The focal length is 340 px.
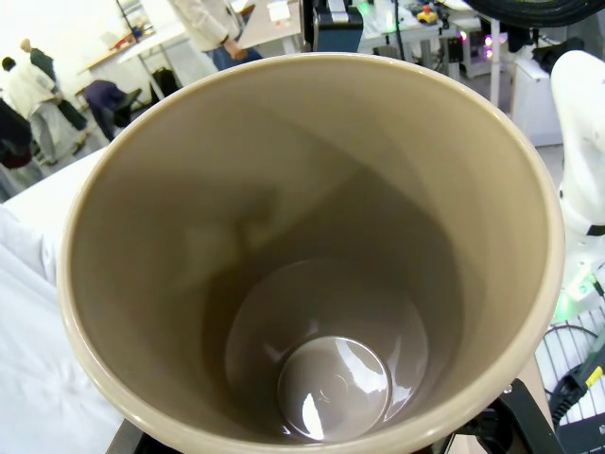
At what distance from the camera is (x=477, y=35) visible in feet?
7.065

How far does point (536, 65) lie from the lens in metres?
1.427

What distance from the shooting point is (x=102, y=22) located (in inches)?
145.75

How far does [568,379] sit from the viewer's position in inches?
15.81

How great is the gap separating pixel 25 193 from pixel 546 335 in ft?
6.136

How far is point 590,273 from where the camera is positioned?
0.450 meters

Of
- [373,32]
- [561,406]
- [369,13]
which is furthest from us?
[369,13]

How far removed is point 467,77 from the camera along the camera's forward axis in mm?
2325

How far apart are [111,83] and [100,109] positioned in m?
0.411

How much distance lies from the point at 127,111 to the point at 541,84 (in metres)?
3.409

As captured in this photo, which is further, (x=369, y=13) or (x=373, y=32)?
(x=369, y=13)

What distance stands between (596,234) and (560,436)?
32.0cm

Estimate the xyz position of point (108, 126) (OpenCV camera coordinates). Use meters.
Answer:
(-1.918, -1.048, 2.951)

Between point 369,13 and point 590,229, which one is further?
point 369,13

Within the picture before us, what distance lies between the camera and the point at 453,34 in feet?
4.766

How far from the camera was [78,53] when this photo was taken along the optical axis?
3.928 meters

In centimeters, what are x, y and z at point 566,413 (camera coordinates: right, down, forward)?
(42.4, 29.0, 37.3)

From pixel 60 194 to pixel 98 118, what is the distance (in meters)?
2.369

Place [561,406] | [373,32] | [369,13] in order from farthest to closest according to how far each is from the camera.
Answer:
[369,13] → [373,32] → [561,406]

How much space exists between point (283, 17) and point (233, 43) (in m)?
0.339

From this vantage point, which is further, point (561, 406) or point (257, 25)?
point (257, 25)

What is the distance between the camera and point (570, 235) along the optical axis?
438mm

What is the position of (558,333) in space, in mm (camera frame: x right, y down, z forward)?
(456, 180, 472)
